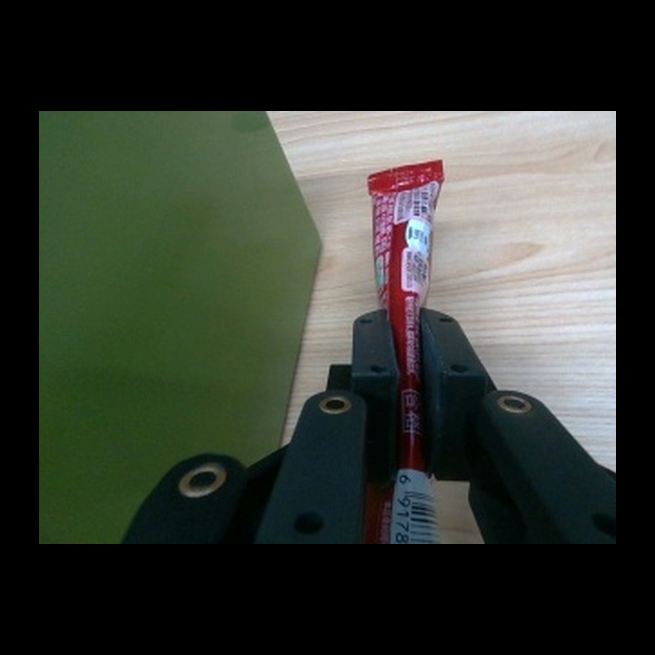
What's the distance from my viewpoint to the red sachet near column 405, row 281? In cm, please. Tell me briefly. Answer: Looks like 11.0 centimeters.
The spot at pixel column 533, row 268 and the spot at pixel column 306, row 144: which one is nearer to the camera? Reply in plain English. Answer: The spot at pixel column 533, row 268, by the look of it.
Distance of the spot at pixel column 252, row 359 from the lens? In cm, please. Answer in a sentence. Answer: That's 12.8 centimeters.
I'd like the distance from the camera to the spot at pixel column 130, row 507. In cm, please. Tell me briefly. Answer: Maybe 7.7 centimeters.
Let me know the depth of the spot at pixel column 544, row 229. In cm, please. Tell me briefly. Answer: Close to 16.1 centimeters.
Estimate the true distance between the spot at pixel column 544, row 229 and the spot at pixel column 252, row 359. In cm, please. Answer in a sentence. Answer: That's roughly 13.3 centimeters.
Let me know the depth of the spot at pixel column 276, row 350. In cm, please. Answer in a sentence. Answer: Its depth is about 14.3 centimeters.
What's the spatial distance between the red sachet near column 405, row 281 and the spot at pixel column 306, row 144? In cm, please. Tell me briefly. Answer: Somewhere around 18.7 centimeters.
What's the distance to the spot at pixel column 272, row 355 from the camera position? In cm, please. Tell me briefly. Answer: Somewhere near 14.1 centimeters.
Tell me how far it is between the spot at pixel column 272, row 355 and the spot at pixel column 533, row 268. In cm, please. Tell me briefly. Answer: roughly 10.9 centimeters
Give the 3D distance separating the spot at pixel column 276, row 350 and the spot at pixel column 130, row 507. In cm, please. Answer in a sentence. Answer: The distance is about 7.3 centimeters.
